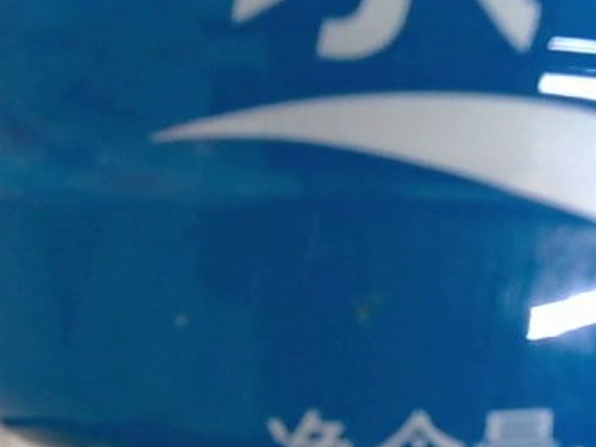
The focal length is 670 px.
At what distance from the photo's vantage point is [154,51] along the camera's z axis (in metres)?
0.068

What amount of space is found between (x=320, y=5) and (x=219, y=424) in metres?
0.041

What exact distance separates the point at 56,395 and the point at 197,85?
0.035 metres

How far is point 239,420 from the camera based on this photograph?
0.202 ft

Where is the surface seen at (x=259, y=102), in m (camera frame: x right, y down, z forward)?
(-0.004, -0.012, 0.066)

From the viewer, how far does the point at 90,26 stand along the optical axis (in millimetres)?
70

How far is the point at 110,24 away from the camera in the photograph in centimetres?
6.9

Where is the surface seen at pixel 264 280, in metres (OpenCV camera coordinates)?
(-0.003, 0.005, 0.061)

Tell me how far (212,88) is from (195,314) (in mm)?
22

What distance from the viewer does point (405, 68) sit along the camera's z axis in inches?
2.64

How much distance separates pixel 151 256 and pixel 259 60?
0.022 meters

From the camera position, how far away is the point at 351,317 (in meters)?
0.061

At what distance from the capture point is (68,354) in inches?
2.66

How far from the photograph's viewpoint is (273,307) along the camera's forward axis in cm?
6.1
